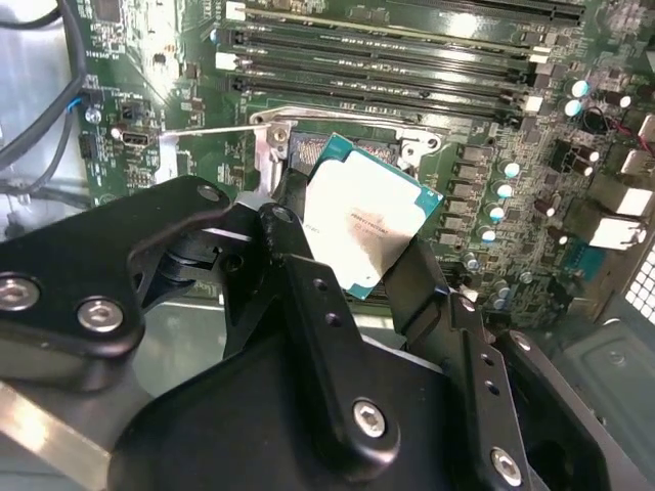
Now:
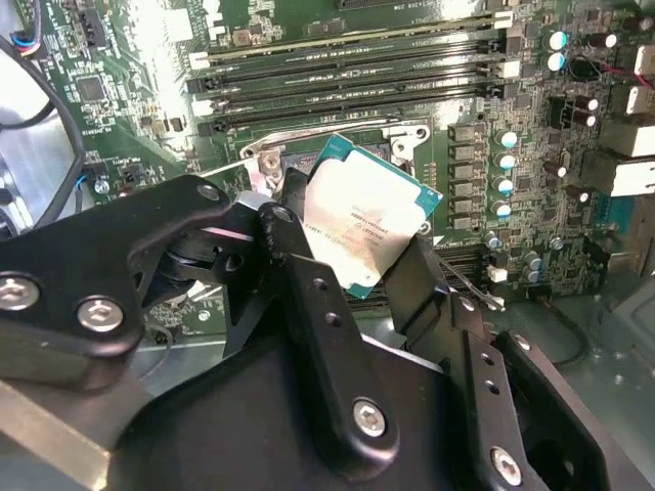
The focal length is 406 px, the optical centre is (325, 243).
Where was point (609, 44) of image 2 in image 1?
[623, 104]
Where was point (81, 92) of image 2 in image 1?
[95, 9]
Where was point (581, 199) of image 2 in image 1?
[560, 242]
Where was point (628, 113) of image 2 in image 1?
[622, 172]
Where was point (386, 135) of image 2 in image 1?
[399, 136]
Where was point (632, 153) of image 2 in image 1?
[617, 210]
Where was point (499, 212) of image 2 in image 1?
[485, 236]
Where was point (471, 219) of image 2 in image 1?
[457, 237]
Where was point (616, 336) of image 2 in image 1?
[563, 373]
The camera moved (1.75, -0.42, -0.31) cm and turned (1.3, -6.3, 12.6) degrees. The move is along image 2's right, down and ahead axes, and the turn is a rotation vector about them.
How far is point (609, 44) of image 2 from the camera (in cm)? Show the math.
In image 1: (623, 104)
Lens distortion: small
With the camera's turn undone = (623, 104) rotated by (-1.3, 6.3, -12.6) degrees = (653, 31)
Shift in x = 653 − 609 = 44 px
Pixels from centre = 653 − 325 = 328 px
Depth = (focal length × move right − pixels from centre × move ahead) ÷ shift = (406 × 1.75 − 328 × (-0.31)) ÷ 44 = (710.5 − (-101.68)) ÷ 44 = 812.18 ÷ 44 = 18.5 cm
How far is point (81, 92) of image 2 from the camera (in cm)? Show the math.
In image 1: (95, 9)
Lens distortion: small
With the camera's turn undone = (95, 9) rotated by (-1.3, 6.3, -12.6) degrees = (112, 81)
Shift in x = 112 − 81 = 31 px
Pixels from centre = 112 − 325 = -213 px
Depth = (focal length × move right − pixels from centre × move ahead) ÷ shift = (406 × 1.75 − (-213) × (-0.31)) ÷ 31 = (710.5 − 66.03) ÷ 31 = 644.47 ÷ 31 = 20.8 cm
